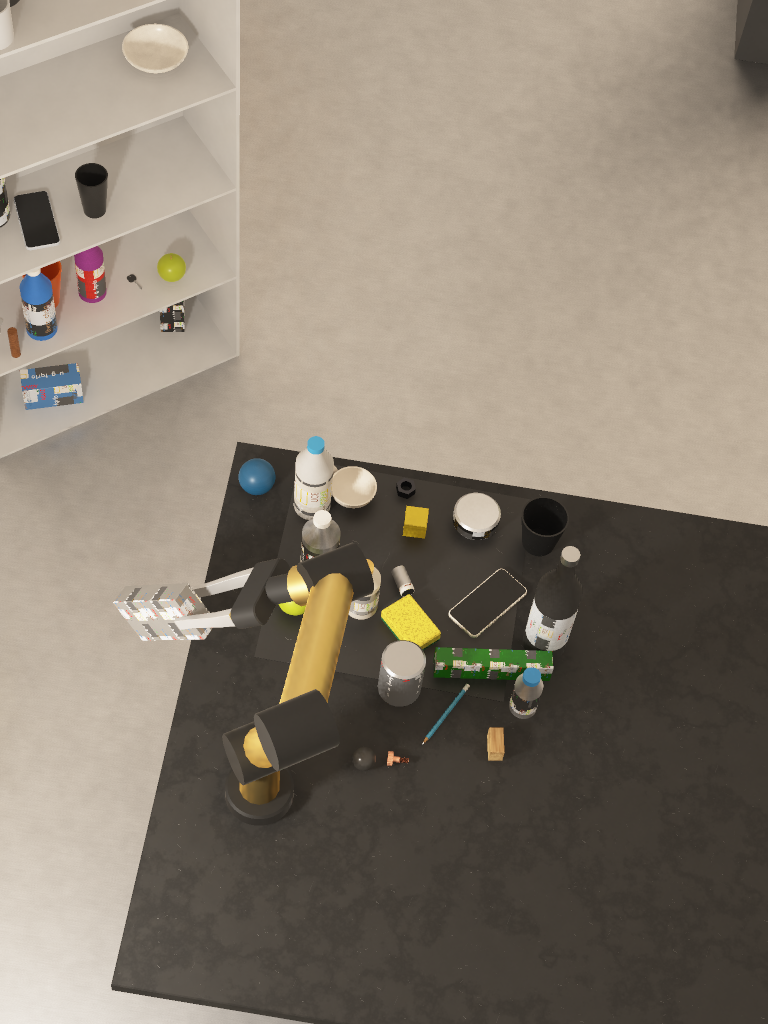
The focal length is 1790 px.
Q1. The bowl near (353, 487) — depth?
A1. 3.27 m

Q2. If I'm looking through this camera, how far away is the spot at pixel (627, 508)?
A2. 3.30 m

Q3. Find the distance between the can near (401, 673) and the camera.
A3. 2.96 m

